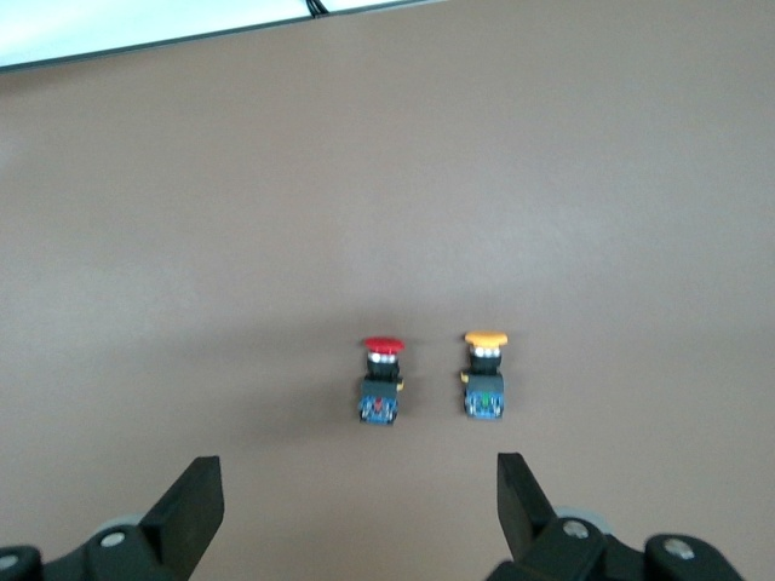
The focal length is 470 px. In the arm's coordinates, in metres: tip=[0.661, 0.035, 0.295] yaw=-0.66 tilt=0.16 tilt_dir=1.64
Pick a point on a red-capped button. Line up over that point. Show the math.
Red-capped button: pixel (385, 345)
Where the gripper would land: (408, 352)
Error right in the picture ≈ -0.020 m
Error up in the picture ≈ 0.010 m
Picture right, in the arm's axes = (cos(yaw), sin(yaw)) = (cos(-0.66), sin(-0.66)) = (0.790, -0.613)
Picture up, in the arm's axes = (-sin(yaw), cos(yaw)) = (0.613, 0.790)
Move = error right * picture right + error up * picture up = -0.020 * (0.790, -0.613) + 0.010 * (0.613, 0.790) = (-0.010, 0.020) m
Target = tip + move = (0.661, 0.035) + (-0.010, 0.020) = (0.651, 0.055) m
Distance to move = sqrt((-0.010)^2 + 0.020^2) = 0.022 m
Already lined up (within 0.02 m)? 0.022 >= 0.02, so no
